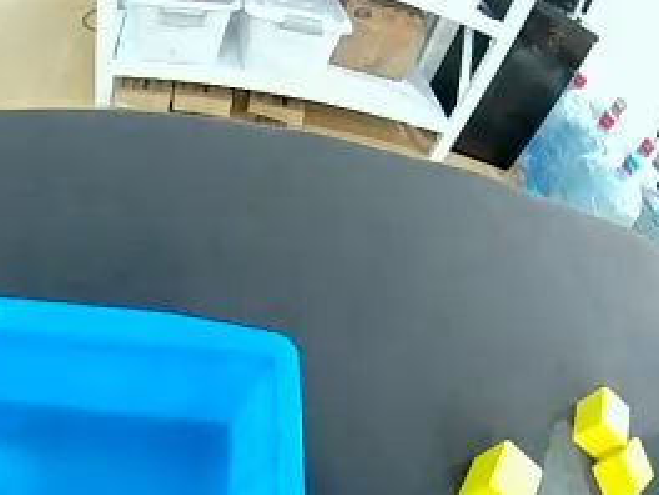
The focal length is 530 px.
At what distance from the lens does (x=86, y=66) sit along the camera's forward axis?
1.557 m

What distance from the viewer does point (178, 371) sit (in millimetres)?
190

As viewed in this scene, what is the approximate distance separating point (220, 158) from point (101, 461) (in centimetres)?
21.6

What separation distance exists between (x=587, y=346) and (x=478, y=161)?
1.745m

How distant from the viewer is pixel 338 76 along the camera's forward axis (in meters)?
1.687

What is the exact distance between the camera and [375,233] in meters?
0.356

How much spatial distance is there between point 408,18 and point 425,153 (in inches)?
18.88

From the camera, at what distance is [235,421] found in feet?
0.728

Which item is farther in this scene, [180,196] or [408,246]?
[408,246]

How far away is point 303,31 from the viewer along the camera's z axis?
1.429 metres

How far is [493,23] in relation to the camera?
1446 mm

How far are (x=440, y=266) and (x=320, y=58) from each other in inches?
50.70

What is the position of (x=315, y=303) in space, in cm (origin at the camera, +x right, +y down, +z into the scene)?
(-0.8, 3.2, 29.9)

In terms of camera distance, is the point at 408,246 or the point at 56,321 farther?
the point at 408,246

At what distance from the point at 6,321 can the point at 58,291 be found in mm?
90

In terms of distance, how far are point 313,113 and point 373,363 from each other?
1.544 m

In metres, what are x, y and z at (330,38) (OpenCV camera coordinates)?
(0.040, -0.609, 1.462)

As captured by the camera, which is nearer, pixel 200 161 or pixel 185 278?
pixel 185 278

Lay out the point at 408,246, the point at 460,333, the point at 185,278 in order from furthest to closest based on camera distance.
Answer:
the point at 408,246, the point at 460,333, the point at 185,278

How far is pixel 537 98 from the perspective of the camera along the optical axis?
1874 millimetres

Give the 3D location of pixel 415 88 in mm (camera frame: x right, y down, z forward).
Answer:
(334, -577, 1839)

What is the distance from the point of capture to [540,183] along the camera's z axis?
1.889 m

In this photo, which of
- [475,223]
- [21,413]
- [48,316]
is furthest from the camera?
[475,223]
